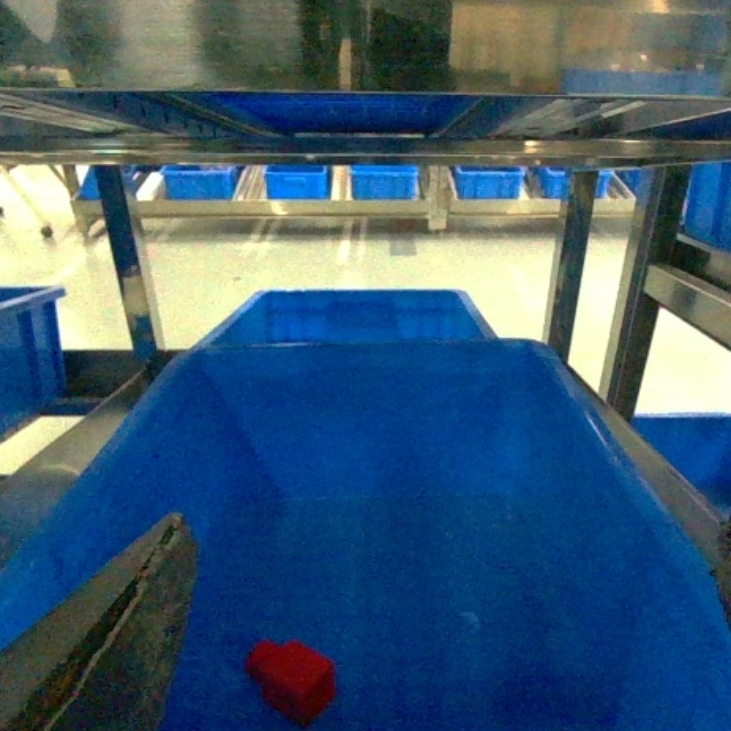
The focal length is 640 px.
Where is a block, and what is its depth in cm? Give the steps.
Location: (291, 679)
Edges: (251, 650), (330, 703)
Apparent size = sqrt((330 - 251)**2 + (703 - 650)**2) = 95 px
Physical size ~ 6.3 cm
Depth = focal length * physical size / apparent size = 640 * 6.3 / 95 = 42.4 cm
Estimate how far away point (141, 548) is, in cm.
8.7
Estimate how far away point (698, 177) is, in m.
0.89
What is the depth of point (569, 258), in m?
0.98
